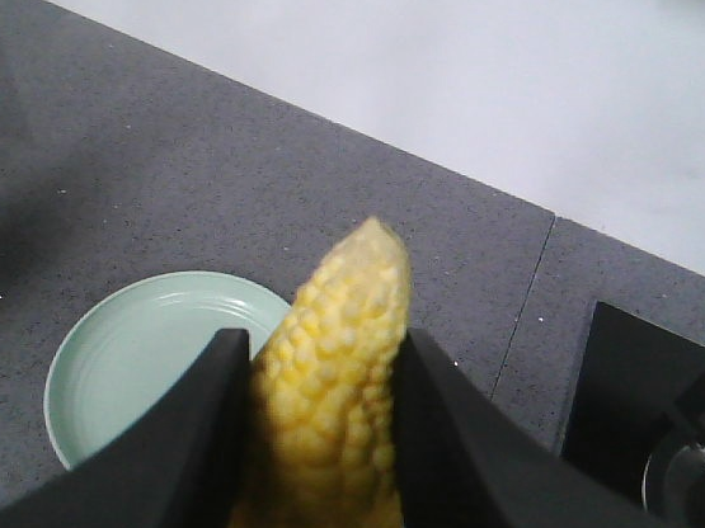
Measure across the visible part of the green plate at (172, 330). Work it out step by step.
True size ≈ 18.0 cm
Opposite edges: (44, 410), (252, 282)
Apparent size = √((252 - 44)² + (410 - 282)²) = 244 px
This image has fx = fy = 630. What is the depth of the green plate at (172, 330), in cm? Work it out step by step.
Distance from the camera = focal length × true size / apparent size = 630 × 18.0 / 244 = 46.5 cm
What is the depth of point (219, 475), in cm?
7.0
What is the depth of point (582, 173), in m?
0.656
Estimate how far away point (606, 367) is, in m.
0.551
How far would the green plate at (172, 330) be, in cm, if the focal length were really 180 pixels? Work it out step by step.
Distance from the camera = focal length × true size / apparent size = 180 × 18.0 / 244 = 13.3 cm
